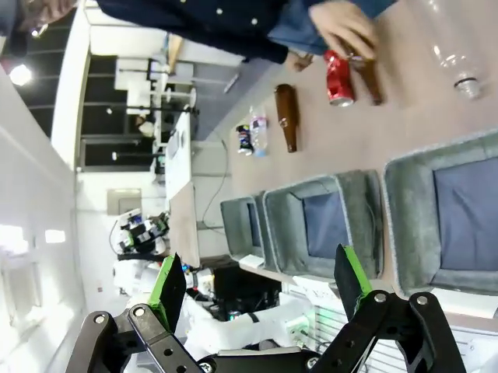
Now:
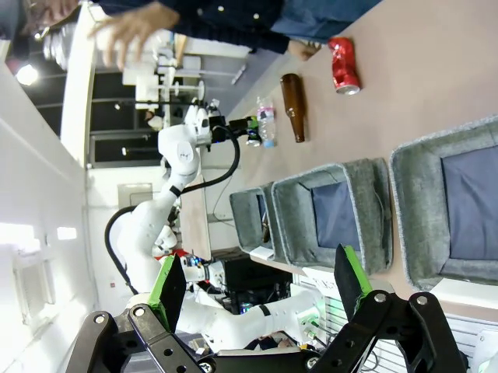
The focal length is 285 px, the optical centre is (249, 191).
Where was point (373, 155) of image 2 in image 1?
[364, 167]
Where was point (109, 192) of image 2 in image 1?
[98, 196]
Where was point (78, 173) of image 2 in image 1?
[68, 176]
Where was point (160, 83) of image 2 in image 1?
[152, 89]
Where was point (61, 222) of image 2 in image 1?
[50, 225]
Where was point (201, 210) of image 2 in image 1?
[191, 217]
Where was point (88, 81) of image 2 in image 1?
[80, 84]
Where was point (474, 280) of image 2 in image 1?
[464, 290]
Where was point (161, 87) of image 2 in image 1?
[153, 93]
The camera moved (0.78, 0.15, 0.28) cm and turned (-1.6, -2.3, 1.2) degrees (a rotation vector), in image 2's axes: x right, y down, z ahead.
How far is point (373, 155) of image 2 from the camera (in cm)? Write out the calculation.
Same point in image 1: (364, 167)
Lens distortion: too large to triangulate
Depth ~ 53.5 cm
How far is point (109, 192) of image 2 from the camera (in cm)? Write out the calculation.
Same point in image 1: (98, 196)
Lens distortion: too large to triangulate
Depth ~ 538.2 cm
